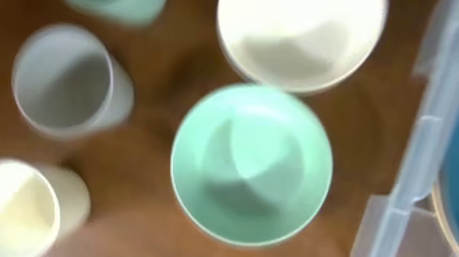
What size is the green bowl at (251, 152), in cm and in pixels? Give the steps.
Real span ≈ 12.1 cm
Edge pixels: (251, 84), (251, 245)
Apparent span = 245 - 84 = 161 px
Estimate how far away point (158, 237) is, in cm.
39.4
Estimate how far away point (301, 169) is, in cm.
36.3
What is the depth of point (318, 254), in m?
0.369
